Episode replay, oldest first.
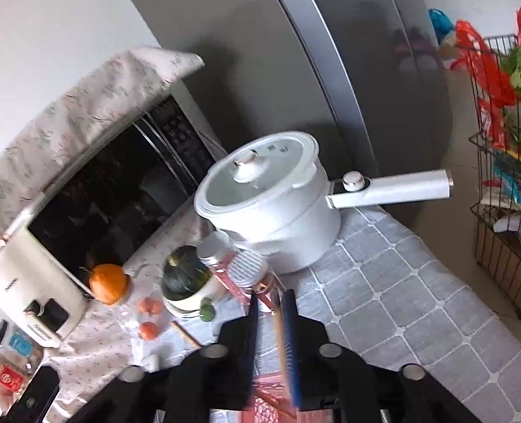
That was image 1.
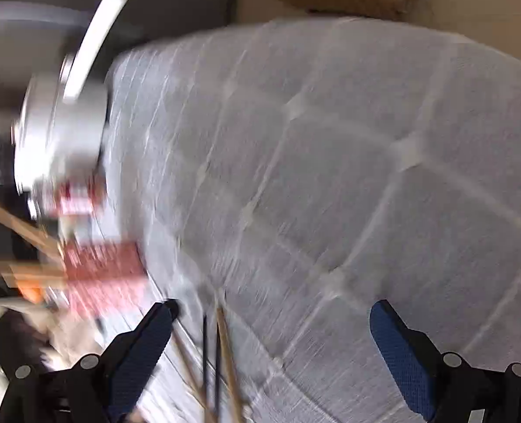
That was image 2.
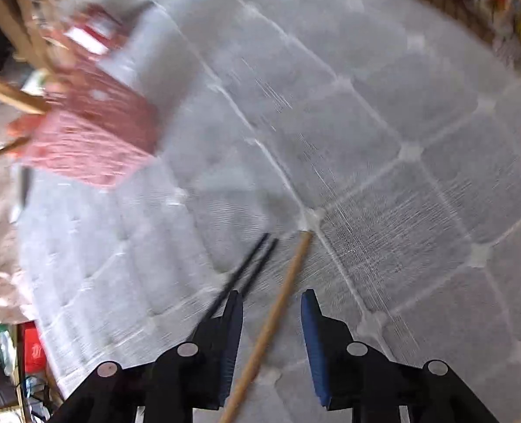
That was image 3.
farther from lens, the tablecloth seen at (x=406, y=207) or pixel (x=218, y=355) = tablecloth seen at (x=406, y=207)
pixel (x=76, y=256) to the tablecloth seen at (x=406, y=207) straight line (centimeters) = 30
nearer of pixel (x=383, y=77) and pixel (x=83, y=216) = pixel (x=383, y=77)
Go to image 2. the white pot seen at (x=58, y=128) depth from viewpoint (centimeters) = 35
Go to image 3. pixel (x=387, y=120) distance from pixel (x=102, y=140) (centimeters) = 19
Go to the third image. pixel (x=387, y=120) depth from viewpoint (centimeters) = 15
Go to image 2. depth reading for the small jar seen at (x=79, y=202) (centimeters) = 39
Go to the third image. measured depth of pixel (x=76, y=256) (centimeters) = 24
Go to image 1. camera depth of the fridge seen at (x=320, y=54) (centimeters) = 44
